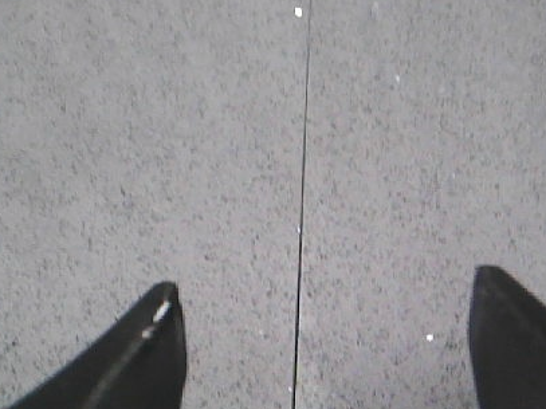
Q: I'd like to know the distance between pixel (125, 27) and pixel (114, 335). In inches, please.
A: 17.8 inches
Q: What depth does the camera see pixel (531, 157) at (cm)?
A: 39.6 centimeters
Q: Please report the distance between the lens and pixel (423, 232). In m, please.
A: 0.386 meters
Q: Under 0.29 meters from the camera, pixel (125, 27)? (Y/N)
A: N
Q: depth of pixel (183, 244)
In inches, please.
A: 16.2 inches
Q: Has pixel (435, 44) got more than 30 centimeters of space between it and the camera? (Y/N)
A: Y
